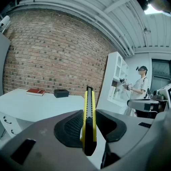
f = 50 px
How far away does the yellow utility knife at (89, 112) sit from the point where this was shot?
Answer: 10.2 cm
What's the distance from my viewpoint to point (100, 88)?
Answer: 126.7 cm
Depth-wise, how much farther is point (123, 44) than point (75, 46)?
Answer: 27.2 cm
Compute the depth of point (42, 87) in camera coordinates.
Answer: 67.4 cm
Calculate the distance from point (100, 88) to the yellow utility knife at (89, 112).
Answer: 122.7 cm
